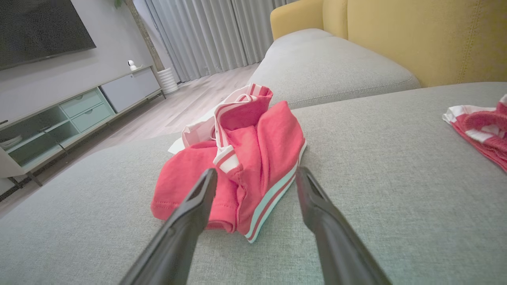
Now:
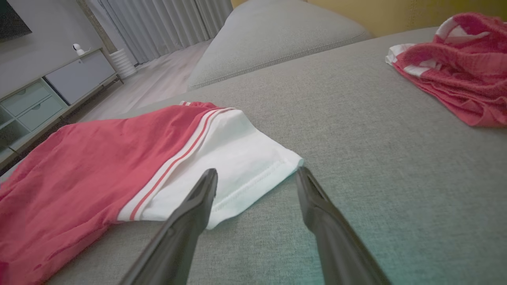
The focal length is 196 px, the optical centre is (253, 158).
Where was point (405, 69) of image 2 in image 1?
[466, 132]
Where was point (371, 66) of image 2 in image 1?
[427, 121]
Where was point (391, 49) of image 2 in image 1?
[450, 109]
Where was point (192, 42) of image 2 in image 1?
[231, 67]
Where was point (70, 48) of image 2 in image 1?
[125, 63]
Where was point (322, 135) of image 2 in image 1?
[383, 190]
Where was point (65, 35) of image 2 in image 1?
[122, 52]
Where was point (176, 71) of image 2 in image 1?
[214, 92]
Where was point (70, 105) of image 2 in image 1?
[117, 113]
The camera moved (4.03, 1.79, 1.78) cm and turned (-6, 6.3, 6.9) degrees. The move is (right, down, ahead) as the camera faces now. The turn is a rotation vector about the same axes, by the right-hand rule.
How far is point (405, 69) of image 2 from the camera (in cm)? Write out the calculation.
In image 1: (466, 132)
Lens distortion: too large to triangulate
Estimated depth ≈ 19.5 cm
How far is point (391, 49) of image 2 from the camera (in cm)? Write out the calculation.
In image 1: (450, 109)
Lens distortion: too large to triangulate
Estimated depth ≈ 22.2 cm
